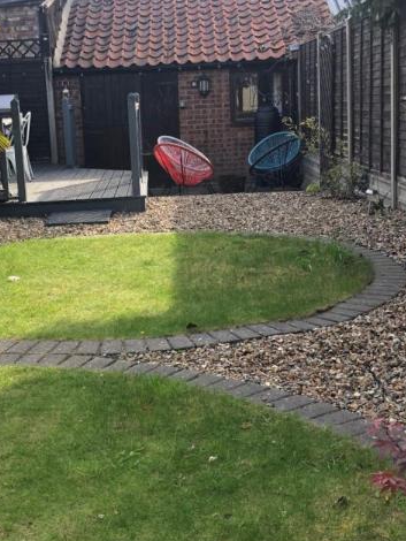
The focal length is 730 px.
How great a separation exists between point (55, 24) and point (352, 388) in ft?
47.3

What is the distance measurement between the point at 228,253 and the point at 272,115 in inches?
356

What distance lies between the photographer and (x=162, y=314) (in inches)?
199

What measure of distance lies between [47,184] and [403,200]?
5.91 meters

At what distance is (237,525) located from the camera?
2.54 metres

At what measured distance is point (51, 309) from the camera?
5.28 meters

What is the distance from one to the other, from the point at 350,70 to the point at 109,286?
216 inches

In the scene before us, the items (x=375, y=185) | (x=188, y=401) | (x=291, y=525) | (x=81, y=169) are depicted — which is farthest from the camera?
(x=81, y=169)

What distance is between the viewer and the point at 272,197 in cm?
1031

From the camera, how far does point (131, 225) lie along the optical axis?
872 cm

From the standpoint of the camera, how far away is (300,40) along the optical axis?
14631 millimetres

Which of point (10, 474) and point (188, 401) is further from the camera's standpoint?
point (188, 401)

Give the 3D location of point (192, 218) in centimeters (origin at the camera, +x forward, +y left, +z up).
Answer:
(899, 13, 65)

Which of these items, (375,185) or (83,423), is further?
(375,185)

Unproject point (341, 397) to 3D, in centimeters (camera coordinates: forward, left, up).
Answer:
(361, -66, -61)

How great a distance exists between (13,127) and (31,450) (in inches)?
270

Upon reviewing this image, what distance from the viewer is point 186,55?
620 inches

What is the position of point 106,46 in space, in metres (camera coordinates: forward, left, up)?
(16.26, 2.19, 5.08)

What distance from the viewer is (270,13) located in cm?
1697

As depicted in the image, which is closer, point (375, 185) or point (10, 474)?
point (10, 474)

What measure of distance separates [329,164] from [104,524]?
30.0 feet

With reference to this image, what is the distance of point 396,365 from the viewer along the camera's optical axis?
397 cm

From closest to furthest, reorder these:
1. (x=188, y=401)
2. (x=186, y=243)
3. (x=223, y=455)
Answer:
(x=223, y=455) < (x=188, y=401) < (x=186, y=243)
